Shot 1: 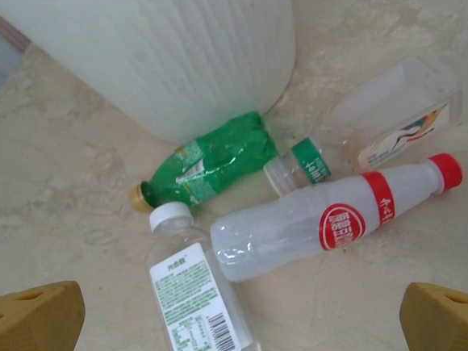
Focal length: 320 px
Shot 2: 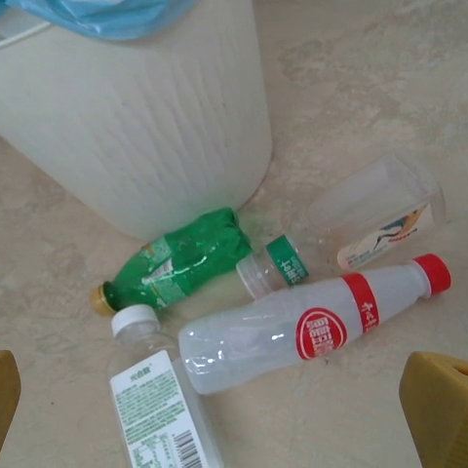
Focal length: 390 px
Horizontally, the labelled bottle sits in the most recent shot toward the right.
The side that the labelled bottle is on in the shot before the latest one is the right.
